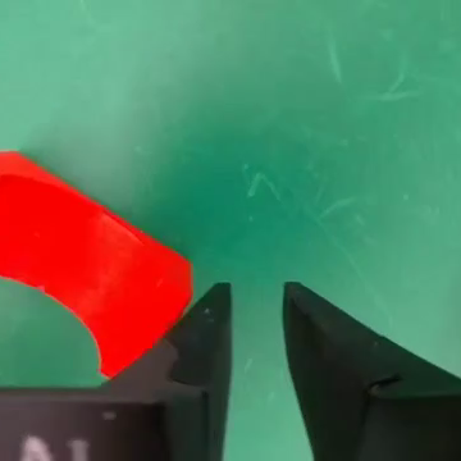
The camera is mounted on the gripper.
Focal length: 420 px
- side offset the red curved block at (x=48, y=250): left by 0.05 m
